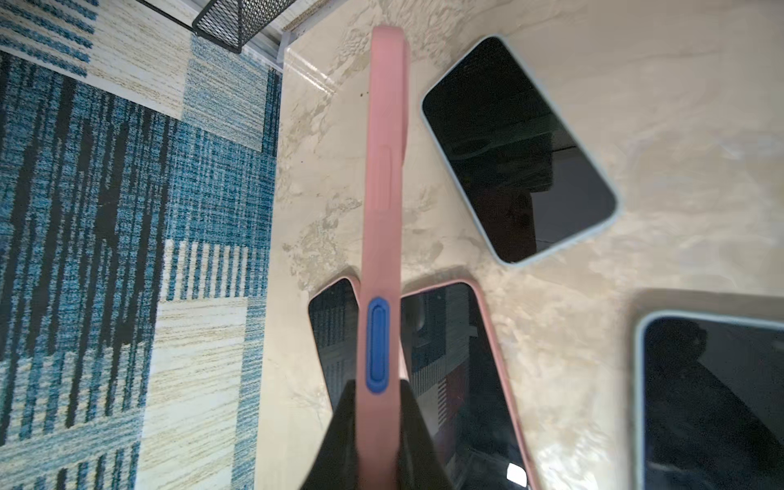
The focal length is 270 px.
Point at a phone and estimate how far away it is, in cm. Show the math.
Pixel: (540, 198)
Edges: (459, 60), (565, 244)
Span in the image = √((565 − 459)² + (244 − 60)²) = 212 px
Real span ≈ 14.9 cm
Depth = focal length × real span ÷ span in the image = 270 × 14.9 ÷ 212 = 19.0 cm
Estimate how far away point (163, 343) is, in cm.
33.9
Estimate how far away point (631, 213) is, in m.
0.15
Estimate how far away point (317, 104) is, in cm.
31.6
